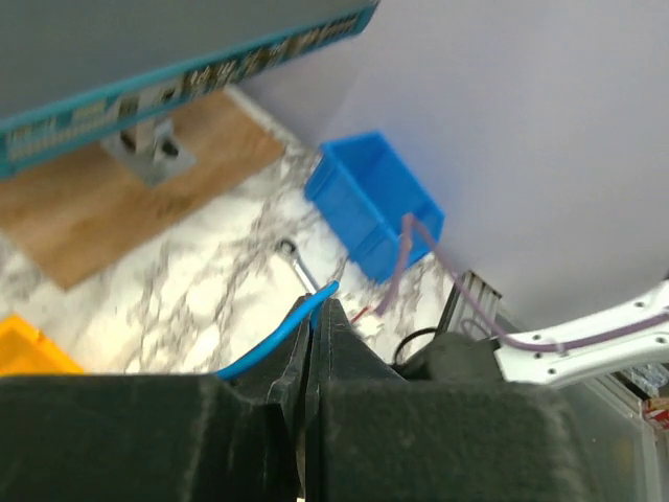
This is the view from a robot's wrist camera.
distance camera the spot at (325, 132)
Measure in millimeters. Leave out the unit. 806
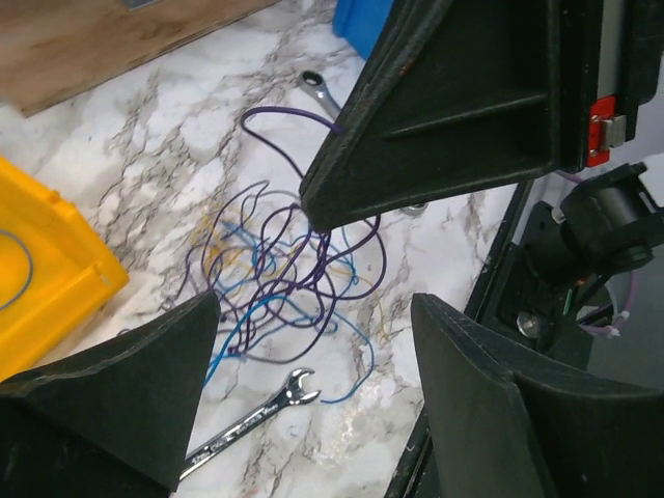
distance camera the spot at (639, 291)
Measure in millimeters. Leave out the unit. 510
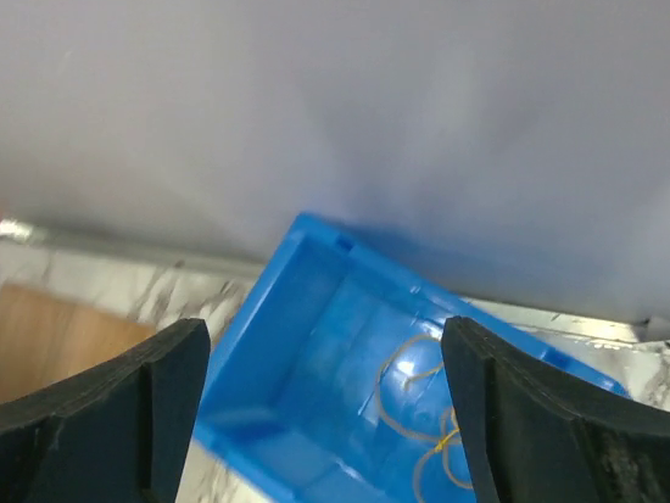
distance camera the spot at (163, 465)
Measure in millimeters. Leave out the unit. 111
